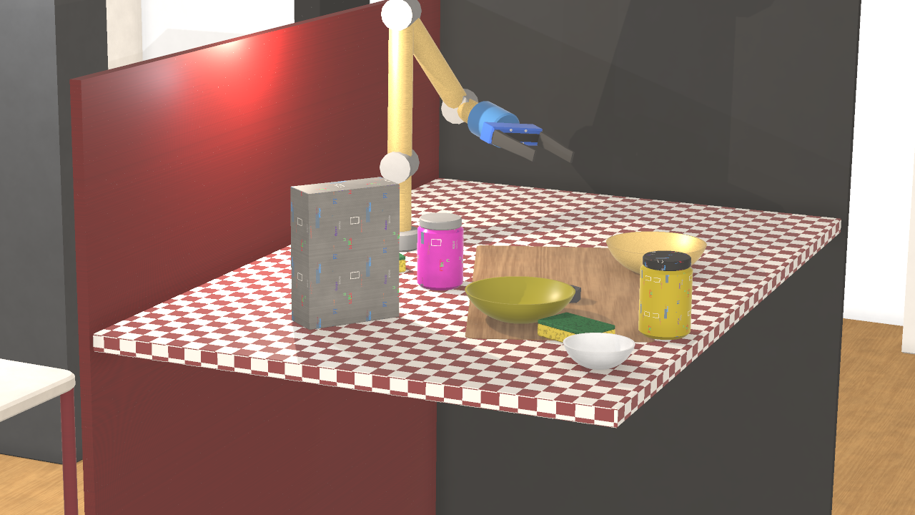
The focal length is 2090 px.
Measured from the camera, the bowl at pixel (598, 349) is 3.1 meters away.
The box at pixel (344, 252) and the bowl at pixel (598, 349) sit about 0.4 meters from each other.
From where the picture was taken, the box at pixel (344, 252) is about 3.3 meters away.
The distance between the lens and the jar at pixel (665, 295) is 3.2 meters.
Looking through the camera, the surface at (387, 494) is about 4.3 meters away.
The surface at (718, 347) sits 4.2 meters from the camera.
The straight-line distance between the surface at (305, 301) and the jar at pixel (665, 295) is 0.6 meters.
